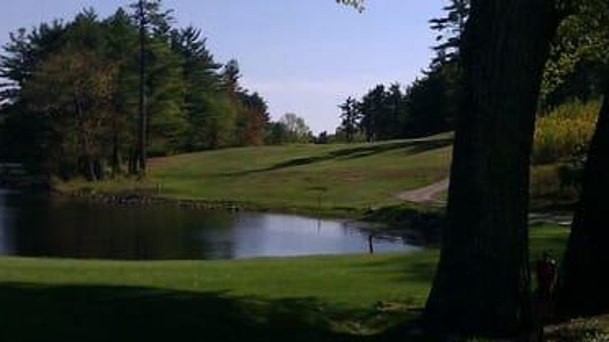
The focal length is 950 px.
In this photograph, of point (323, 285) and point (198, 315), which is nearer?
point (198, 315)

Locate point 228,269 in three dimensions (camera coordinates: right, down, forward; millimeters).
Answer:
(-1597, 2061, 20120)

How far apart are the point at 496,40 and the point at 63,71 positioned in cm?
6418

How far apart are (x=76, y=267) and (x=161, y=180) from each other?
50.5 m

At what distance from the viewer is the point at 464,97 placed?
442 inches

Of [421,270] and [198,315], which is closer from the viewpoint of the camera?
[198,315]

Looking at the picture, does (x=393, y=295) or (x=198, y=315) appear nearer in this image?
(x=198, y=315)

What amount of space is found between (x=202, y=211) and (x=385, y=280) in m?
33.3

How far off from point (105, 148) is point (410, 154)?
80.3 feet

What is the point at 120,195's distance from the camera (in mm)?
61352

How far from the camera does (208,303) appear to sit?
12.1 metres

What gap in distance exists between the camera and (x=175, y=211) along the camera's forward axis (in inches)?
1955

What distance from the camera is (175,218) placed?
4519cm

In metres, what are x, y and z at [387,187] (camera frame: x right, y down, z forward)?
(4.71, 0.93, 53.94)

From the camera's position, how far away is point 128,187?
65.5 meters

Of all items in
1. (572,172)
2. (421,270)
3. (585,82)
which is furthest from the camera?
(585,82)

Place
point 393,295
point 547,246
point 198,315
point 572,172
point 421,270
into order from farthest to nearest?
point 572,172
point 547,246
point 421,270
point 393,295
point 198,315

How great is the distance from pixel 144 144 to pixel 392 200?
36.3 meters

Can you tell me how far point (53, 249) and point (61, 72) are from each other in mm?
41435

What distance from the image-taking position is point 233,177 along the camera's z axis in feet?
226

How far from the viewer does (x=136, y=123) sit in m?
80.0

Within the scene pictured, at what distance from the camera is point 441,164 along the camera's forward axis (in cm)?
5996

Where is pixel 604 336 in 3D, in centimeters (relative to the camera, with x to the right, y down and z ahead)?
(346, 191, 1088)
